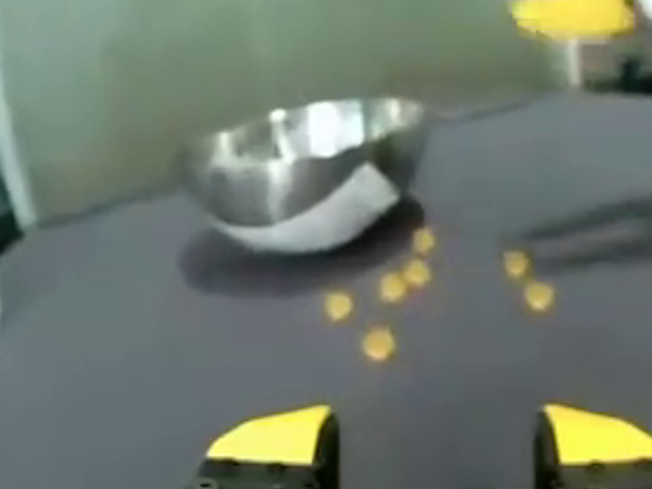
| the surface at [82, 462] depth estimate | 212 millimetres |
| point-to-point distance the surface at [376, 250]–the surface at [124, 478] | 240 millimetres |
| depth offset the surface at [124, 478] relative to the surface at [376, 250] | -167 millimetres |
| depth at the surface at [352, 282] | 327 millimetres |
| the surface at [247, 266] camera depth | 386 millimetres |
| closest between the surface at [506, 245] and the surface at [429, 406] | The surface at [429, 406] |
